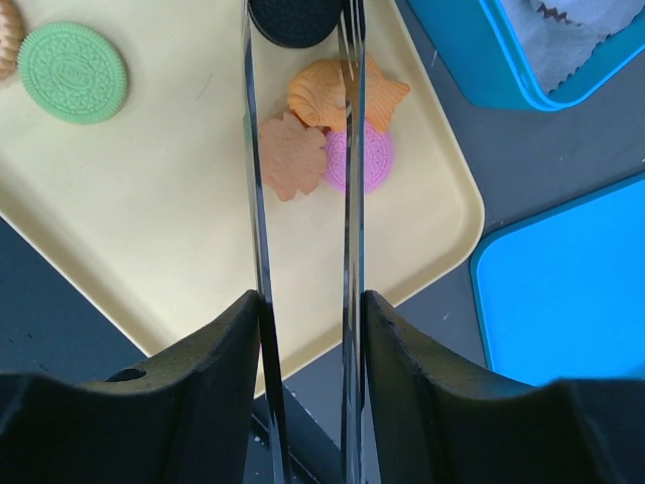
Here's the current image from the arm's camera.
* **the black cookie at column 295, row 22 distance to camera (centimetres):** 18.4
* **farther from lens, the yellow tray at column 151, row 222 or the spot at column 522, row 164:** spot at column 522, row 164
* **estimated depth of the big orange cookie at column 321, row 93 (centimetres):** 19.9
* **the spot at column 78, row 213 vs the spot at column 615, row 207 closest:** spot at column 78, row 213
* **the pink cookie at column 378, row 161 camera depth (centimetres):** 22.7
